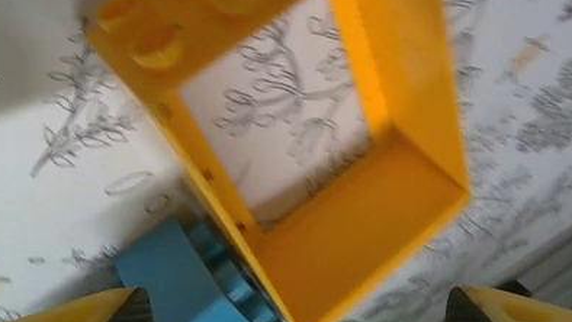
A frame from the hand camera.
(1) Using top-left origin pixel coordinates, which of the blue lego at (218, 316) or the yellow open-frame lego at (407, 63) has the maximum vertical coordinate?
Solution: the blue lego
(2) If a line-scan sensor read this frame column by column starting from the right edge, which would it capture first, the yellow open-frame lego at (407, 63) or the blue lego at (218, 316)?
Solution: the yellow open-frame lego
(3) Sweeping your gaze down the frame from its upper edge, which would you notice first, the blue lego at (218, 316) or the yellow open-frame lego at (407, 63)?
Solution: the yellow open-frame lego
(4) To widen the gap between the blue lego at (218, 316) and the yellow open-frame lego at (407, 63), which way in the picture should the blue lego at (218, 316) be slid, right or left?
Solution: left
